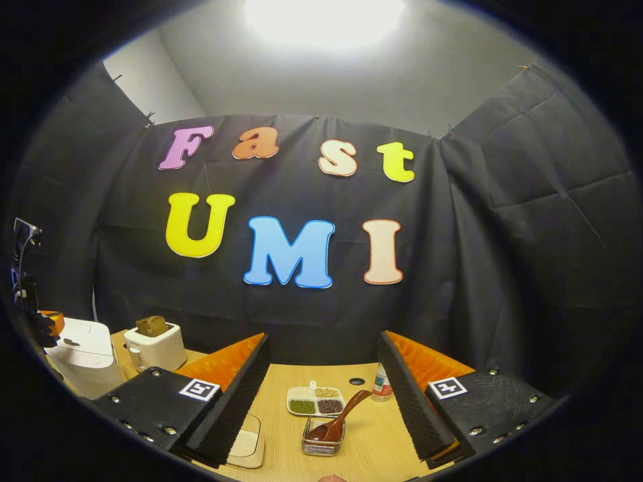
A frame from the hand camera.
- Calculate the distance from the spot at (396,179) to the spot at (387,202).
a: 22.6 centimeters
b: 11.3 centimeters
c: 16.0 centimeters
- c: 16.0 centimeters
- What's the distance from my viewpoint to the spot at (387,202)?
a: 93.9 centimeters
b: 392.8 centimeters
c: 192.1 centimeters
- a: 93.9 centimeters
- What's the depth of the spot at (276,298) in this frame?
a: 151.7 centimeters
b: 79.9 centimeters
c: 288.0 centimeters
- b: 79.9 centimeters
